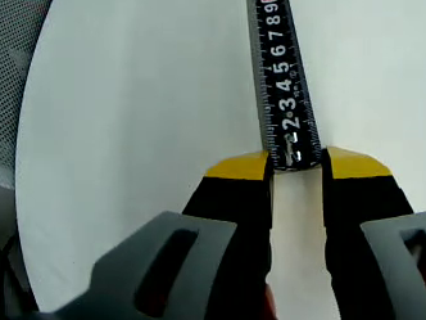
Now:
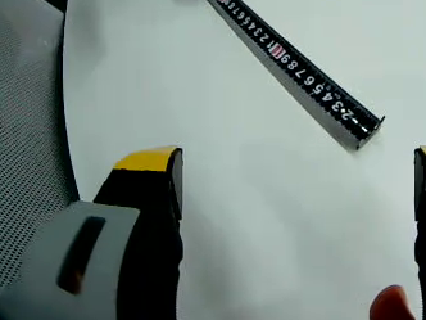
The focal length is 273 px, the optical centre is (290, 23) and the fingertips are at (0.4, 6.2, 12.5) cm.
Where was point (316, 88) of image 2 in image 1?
[279, 64]
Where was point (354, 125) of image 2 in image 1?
[290, 143]
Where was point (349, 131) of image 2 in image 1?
[277, 146]
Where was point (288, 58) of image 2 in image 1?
[274, 9]
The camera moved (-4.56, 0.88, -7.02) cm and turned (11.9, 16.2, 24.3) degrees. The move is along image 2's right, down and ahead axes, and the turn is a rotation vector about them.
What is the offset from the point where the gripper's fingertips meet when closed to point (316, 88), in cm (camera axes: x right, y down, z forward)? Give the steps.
In image 1: (279, 64)
Lens distortion: small
With the camera's turn undone = (279, 64) rotated by (-11.9, -16.2, -24.3) degrees = (231, 145)
Shift in x = 231 - 316 = -85 px
Pixels from centre = 231 - 290 = -59 px
Depth = (focal length * move right - pixels from centre * move ahead) / shift = (273 * (-4.56) - (-59) * (-7.02)) / (-85) = (-1244.88 - 414.18) / (-85) = -1659.06 / (-85) = 19.5 cm
Right of the camera = (x - centre x) * depth / focal length = (316 - 290) * 19.5 / 273 = 1.9 cm
Down from the camera = (y - centre y) * depth / focal length = (88 - 23) * 19.5 / 273 = 4.6 cm
Offset = (right, down, depth) - fingertips = (1.9, 4.6, 19.5) - (0.4, 6.2, 12.5) = (1.5, -1.6, 7.0) cm
Would the fingertips close on that exact spot? no
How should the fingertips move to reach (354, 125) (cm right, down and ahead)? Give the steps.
In image 1: (290, 143)
Lens distortion: small
With the camera's turn undone = (290, 143) rotated by (-11.9, -16.2, -24.3) degrees = (279, 224)
Shift in y = 224 - 125 = 99 px
Pixels from centre = 224 - 23 = 201 px
Depth = (focal length * move down - pixels from centre * move ahead) / shift = (273 * 0.88 - 201 * (-7.02)) / 99 = (240.24 - (-1411.02)) / 99 = 1651.26 / 99 = 16.7 cm
Right of the camera: about 4.2 cm
Down from the camera: about 6.7 cm
Offset = (right, down, depth) - fingertips = (4.2, 6.7, 16.7) - (0.4, 6.2, 12.5) = (3.8, 0.5, 4.2) cm
Would the fingertips close on that exact spot? no
